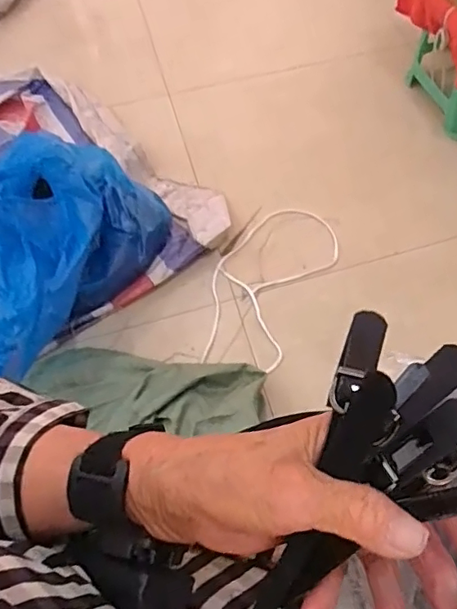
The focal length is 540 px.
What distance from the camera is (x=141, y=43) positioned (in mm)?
1449

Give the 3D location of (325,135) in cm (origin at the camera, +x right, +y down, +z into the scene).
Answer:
(21.4, -35.8, 114.6)

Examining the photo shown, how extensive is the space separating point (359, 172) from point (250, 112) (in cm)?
28.7

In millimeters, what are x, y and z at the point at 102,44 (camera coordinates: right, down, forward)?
(-313, -680, 1538)

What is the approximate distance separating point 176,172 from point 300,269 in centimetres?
40.0

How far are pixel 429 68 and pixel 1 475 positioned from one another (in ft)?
4.201

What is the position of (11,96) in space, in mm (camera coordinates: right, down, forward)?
(-484, -475, 1378)

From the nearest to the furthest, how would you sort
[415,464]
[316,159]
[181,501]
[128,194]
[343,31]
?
1. [415,464]
2. [181,501]
3. [128,194]
4. [316,159]
5. [343,31]

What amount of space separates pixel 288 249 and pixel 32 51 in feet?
3.244

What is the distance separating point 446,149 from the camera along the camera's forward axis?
1.105m

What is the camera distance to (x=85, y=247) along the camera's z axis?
857 millimetres

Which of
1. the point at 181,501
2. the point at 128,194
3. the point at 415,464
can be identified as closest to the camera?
the point at 415,464

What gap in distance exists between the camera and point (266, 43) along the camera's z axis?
1.544 metres

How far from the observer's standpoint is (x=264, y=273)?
0.985 metres

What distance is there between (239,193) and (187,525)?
38.63 inches

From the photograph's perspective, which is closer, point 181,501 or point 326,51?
point 181,501

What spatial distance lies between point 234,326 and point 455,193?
0.529 m

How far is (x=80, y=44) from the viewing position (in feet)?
5.129

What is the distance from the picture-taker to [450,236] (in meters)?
0.986

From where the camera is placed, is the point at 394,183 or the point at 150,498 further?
the point at 394,183

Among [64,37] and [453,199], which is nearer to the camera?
[453,199]

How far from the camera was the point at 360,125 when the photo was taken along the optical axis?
1144 millimetres

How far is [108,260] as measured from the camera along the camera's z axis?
938mm
